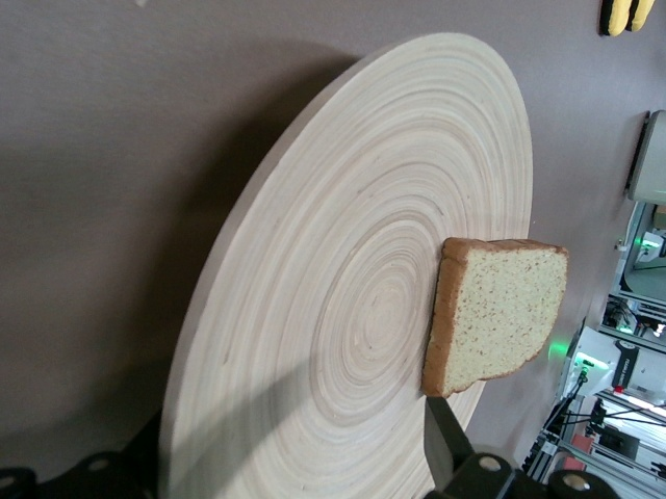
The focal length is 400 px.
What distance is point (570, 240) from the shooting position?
699 millimetres

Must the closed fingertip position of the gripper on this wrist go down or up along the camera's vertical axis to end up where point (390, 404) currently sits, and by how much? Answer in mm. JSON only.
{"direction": "down", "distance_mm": 39}

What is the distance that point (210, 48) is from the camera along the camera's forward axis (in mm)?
130

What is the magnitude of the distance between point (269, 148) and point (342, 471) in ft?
0.615

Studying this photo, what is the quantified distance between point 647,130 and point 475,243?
1141mm

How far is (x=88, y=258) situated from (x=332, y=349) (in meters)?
0.121

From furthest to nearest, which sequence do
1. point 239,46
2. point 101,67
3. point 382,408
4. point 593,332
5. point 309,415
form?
point 593,332, point 382,408, point 309,415, point 239,46, point 101,67

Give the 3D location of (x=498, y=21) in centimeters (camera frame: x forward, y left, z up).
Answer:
(28.0, -11.4, 16.3)

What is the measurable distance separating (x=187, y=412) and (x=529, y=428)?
3.301 ft

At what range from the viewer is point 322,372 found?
20.2cm

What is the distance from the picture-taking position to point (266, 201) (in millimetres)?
117

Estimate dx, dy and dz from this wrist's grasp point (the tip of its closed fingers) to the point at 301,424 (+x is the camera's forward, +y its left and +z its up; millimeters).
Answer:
(30, 7, -21)

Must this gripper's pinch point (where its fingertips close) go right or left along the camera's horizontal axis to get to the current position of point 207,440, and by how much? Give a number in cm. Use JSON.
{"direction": "left", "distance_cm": 3.0}

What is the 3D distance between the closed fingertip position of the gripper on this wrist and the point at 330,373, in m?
0.045

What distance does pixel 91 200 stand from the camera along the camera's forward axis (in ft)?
0.375

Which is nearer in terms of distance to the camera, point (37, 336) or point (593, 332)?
point (37, 336)

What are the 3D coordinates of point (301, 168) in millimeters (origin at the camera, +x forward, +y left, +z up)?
(127, 11, 27)

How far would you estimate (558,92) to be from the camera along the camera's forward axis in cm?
42.7

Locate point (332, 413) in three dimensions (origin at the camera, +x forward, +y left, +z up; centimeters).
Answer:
(21.8, 0.2, -8.6)

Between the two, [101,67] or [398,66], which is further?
[398,66]

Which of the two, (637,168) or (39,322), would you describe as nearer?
(39,322)

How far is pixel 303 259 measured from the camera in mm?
157

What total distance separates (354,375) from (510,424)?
0.632 metres

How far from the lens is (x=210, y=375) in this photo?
0.119 m

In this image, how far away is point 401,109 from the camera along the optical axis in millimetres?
167

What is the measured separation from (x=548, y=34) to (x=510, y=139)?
18.0 cm

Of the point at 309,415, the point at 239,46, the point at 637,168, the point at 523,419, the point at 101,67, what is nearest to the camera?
the point at 101,67
